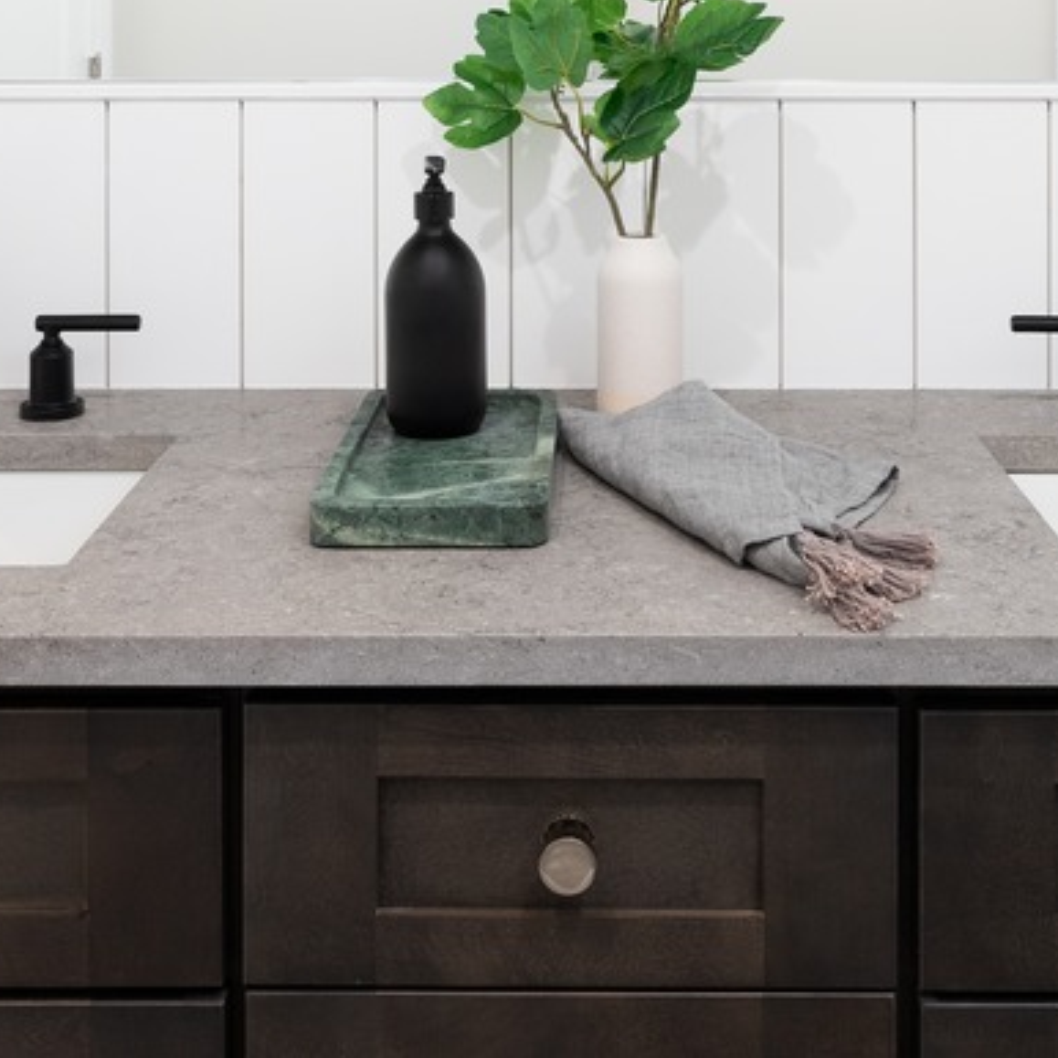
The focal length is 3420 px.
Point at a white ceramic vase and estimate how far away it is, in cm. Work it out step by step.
Pixel: (637, 322)
Edge pixels: (631, 407), (642, 237)
Size in pixels = sqrt((642 - 631)**2 + (407 - 237)**2) = 170 px
Real size ~ 12.6 cm
Distance from the camera = focal length * real size / size in pixels = 3420 * 12.6 / 170 = 253.5 cm
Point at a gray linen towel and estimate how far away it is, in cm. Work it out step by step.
Pixel: (760, 500)
Edge pixels: (563, 409), (927, 582)
Size in pixels = sqrt((927 - 563)**2 + (582 - 409)**2) = 403 px
Real size ~ 24.9 cm
Distance from the camera = focal length * real size / size in pixels = 3420 * 24.9 / 403 = 211.3 cm
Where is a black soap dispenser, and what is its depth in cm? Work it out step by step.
Pixel: (437, 324)
Edge pixels: (434, 157), (434, 439)
Size in pixels = 439 - 157 = 282 px
Real size ~ 19.5 cm
Distance from the camera = focal length * real size / size in pixels = 3420 * 19.5 / 282 = 236.5 cm
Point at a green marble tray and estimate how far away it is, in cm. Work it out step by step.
Pixel: (439, 481)
Edge pixels: (311, 502), (552, 461)
Size in pixels = sqrt((552 - 311)**2 + (502 - 461)**2) = 244 px
Real size ~ 15.3 cm
Distance from the camera = focal length * real size / size in pixels = 3420 * 15.3 / 244 = 214.5 cm
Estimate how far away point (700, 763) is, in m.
1.894
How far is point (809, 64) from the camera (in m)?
2.640
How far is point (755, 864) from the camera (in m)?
1.900
